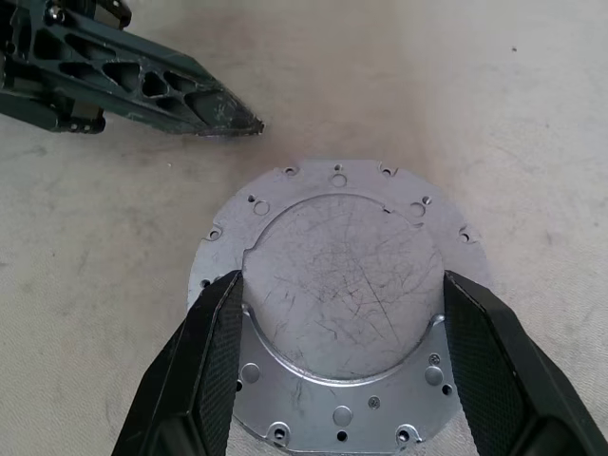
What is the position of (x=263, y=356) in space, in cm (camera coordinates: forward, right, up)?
(9.8, -0.9, -3.4)

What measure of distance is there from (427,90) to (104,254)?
157 mm

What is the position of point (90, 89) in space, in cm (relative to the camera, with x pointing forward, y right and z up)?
(11.6, -6.6, 4.3)

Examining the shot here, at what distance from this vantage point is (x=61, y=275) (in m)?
0.144

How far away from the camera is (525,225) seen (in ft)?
0.471

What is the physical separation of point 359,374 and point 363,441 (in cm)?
1.5

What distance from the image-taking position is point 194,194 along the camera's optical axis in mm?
153

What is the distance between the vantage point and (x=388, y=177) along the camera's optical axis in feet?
0.384

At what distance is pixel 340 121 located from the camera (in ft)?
0.542

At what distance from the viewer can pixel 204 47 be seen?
17.9cm

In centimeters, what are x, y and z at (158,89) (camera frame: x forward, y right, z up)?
(11.8, -4.5, 4.4)

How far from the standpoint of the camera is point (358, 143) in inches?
6.34

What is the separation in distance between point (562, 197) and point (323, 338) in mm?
119

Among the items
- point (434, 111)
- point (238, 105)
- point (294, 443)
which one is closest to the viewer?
point (294, 443)

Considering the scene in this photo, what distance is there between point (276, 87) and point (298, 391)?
132 millimetres

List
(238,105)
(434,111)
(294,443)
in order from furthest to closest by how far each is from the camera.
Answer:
(434,111) → (238,105) → (294,443)

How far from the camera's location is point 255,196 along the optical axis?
0.381 ft

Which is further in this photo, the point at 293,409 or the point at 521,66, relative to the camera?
the point at 521,66

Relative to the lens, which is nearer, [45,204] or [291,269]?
[291,269]

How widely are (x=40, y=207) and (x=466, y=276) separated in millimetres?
165

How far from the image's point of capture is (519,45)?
0.595 ft

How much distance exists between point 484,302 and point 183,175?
123 mm

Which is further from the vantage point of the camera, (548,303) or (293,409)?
(548,303)
